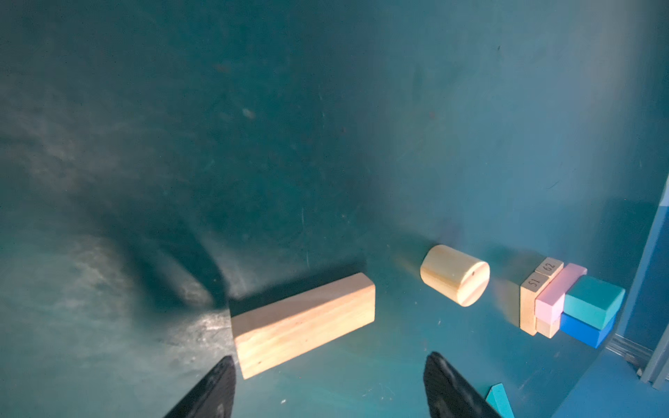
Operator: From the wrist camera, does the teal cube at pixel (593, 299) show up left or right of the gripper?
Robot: Pretty sure it's right.
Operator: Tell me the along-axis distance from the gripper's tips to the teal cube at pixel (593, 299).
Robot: That'd be 4.0 in.
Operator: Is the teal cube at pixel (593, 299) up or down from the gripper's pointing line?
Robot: You'd move down.
